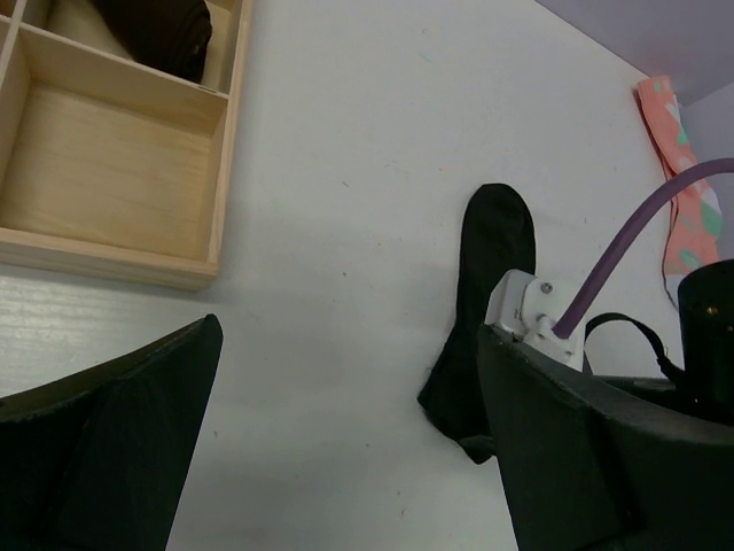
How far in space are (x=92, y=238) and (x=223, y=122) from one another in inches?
4.11

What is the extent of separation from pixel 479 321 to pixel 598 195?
0.28 metres

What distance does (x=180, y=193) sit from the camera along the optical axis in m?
0.29

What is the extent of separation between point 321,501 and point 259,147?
253 mm

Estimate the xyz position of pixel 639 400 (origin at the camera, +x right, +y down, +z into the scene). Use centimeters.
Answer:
(5.2, 2.3, 8.4)

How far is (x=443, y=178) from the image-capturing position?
0.42 metres

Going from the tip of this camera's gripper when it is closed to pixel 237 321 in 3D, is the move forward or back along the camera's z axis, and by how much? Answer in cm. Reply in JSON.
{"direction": "forward", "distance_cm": 14.7}

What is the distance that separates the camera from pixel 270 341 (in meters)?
0.30

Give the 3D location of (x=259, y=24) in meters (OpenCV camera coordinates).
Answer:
(-0.084, -0.203, 0.356)

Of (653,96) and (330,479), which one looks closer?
(330,479)

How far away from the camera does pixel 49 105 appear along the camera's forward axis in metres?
0.27

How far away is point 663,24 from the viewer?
61.0 centimetres

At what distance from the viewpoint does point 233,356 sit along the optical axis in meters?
0.29

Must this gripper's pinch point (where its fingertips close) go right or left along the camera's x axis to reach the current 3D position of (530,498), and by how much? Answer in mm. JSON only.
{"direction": "right", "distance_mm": 43}

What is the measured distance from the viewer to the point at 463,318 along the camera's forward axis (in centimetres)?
38.7

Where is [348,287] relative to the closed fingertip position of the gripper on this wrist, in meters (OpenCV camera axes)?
(-0.007, -0.011, 0.194)

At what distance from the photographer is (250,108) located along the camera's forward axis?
33.6 cm

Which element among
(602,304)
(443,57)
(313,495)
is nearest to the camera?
(313,495)

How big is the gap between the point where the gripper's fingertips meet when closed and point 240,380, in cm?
16.5

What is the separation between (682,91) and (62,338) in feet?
2.99

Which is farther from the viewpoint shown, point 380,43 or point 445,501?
point 380,43

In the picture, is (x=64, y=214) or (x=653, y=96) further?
(x=653, y=96)

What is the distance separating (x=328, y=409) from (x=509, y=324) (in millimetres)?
152

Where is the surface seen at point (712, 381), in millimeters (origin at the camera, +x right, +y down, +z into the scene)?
(158, 47, 202)

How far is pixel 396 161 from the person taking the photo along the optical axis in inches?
15.59

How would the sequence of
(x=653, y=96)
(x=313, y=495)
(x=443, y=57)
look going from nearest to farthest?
(x=313, y=495) → (x=443, y=57) → (x=653, y=96)

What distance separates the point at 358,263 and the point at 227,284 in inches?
4.06
